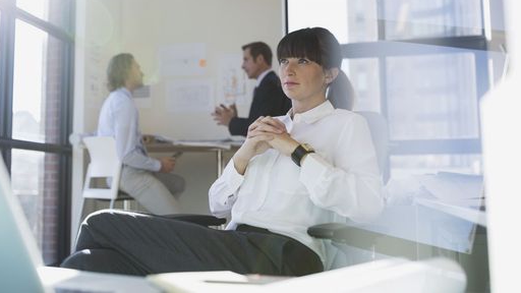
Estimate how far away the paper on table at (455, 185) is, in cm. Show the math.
Opposite edges: (421, 185), (483, 185)
True span ≈ 18.2 cm
Span in the image = 483 - 421 = 62 px
Focal length ≈ 560 px
Distance = focal length × true span / span in the image = 560 × 18.2 / 62 = 164.4 cm
